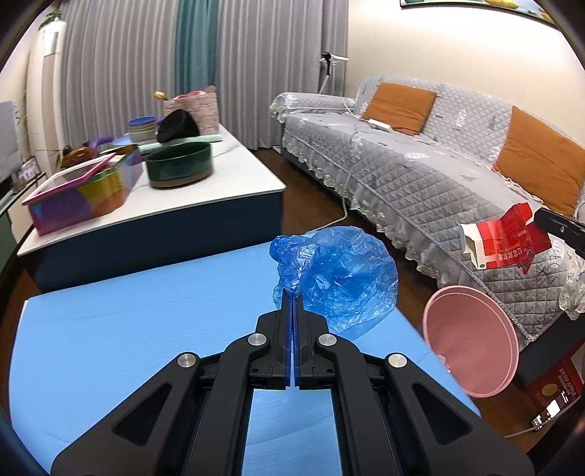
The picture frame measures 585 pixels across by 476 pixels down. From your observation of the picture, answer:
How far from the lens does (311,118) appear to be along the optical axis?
1.322 metres

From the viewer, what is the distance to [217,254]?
14.83 inches

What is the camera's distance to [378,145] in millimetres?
800

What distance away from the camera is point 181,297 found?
296 mm

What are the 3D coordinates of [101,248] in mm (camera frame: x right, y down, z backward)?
(-326, 16, -279)

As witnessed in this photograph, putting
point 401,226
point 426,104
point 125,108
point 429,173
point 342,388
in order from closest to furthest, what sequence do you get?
point 342,388 < point 429,173 < point 401,226 < point 426,104 < point 125,108

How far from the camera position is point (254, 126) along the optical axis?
198.7 cm

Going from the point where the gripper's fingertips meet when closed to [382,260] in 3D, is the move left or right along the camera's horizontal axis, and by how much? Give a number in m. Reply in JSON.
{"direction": "right", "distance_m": 0.065}

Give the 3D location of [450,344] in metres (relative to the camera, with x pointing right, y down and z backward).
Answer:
(0.394, 0.264, -0.414)

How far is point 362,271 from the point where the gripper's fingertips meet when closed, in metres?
0.051

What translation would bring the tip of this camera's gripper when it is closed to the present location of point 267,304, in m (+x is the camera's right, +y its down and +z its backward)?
(-0.035, 0.056, -0.171)

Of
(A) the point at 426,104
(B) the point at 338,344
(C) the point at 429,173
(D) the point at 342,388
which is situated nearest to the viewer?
(D) the point at 342,388

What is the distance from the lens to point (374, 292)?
145 millimetres

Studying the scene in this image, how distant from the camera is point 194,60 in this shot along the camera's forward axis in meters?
1.337

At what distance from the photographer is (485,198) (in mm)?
451

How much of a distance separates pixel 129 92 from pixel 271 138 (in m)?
1.521

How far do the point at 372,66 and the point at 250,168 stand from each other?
1.975 metres

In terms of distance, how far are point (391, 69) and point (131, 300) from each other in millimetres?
2144

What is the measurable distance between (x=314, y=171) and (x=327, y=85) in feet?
4.276

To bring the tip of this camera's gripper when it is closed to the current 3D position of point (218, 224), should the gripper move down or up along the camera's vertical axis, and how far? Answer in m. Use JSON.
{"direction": "up", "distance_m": 0.058}

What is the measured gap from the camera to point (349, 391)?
2.11 inches

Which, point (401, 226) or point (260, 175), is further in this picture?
point (401, 226)

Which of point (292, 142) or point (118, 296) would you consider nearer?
point (118, 296)

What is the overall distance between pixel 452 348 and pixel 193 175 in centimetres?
70.6

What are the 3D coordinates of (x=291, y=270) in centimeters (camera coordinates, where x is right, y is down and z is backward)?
(-0.1, 1.8, -12.9)

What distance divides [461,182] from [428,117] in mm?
932
